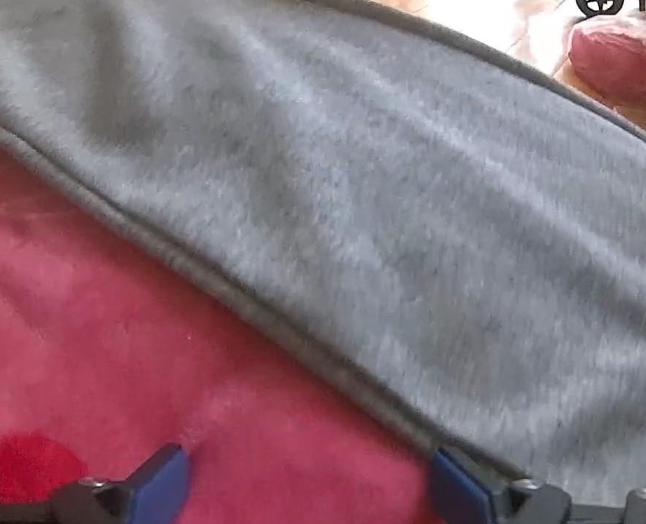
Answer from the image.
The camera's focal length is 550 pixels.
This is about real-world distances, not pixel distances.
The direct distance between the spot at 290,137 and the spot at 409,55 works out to 10 cm.
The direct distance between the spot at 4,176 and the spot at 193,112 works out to 9 cm.
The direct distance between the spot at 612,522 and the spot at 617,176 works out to 20 cm.
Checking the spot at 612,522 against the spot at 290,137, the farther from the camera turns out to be the spot at 290,137.
